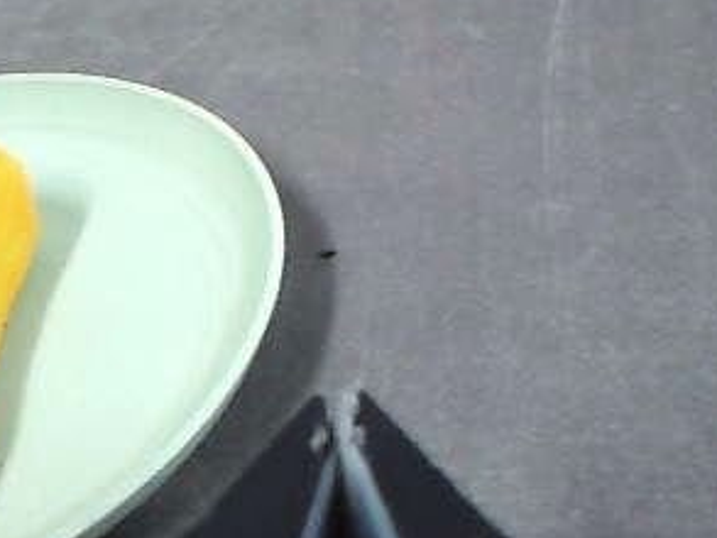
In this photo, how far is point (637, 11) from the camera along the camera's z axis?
1.285 ft

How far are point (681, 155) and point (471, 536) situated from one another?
25.7cm

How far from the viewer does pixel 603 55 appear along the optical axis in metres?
0.374

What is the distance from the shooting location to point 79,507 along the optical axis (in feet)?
0.842

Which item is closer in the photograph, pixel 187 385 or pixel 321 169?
pixel 187 385

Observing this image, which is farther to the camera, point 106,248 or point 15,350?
point 106,248

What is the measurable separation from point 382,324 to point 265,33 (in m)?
0.162

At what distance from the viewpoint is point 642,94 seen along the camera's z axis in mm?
355

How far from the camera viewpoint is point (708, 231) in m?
0.306

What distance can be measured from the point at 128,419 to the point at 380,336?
0.068 metres

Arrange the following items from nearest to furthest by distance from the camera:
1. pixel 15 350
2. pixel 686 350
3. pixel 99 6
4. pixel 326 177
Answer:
pixel 686 350 < pixel 15 350 < pixel 326 177 < pixel 99 6

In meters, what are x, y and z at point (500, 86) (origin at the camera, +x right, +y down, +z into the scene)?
(0.048, -0.061, 0.368)

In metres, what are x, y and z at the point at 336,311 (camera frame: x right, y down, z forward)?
(-0.006, 0.012, 0.300)

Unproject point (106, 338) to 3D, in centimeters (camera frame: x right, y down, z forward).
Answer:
(-6.7, 1.9, 29.5)

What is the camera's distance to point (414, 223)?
12.70 inches

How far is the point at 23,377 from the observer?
0.947 feet

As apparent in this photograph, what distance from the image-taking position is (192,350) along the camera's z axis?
28.8cm

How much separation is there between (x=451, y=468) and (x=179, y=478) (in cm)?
6.4

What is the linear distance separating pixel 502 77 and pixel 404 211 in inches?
2.92

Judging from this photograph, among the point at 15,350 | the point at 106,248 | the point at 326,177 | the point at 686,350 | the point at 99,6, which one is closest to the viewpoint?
the point at 686,350

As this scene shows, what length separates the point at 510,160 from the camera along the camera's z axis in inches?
13.33

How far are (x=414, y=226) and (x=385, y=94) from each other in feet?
0.228

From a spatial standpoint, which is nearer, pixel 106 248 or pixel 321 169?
pixel 106 248
